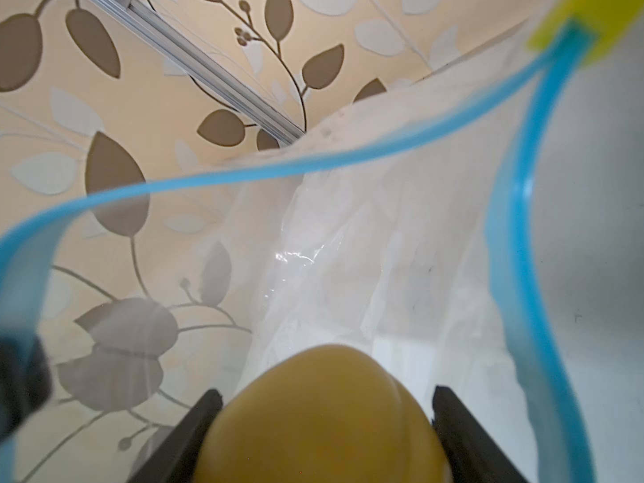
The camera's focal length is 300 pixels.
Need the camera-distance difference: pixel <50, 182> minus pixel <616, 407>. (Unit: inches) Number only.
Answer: 9.4
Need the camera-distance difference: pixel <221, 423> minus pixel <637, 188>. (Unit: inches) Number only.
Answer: -5.4
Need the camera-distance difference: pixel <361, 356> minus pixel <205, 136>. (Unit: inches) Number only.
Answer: -19.1
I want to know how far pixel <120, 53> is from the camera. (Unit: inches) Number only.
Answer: 19.4
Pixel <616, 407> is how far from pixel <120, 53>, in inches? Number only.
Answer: 28.1
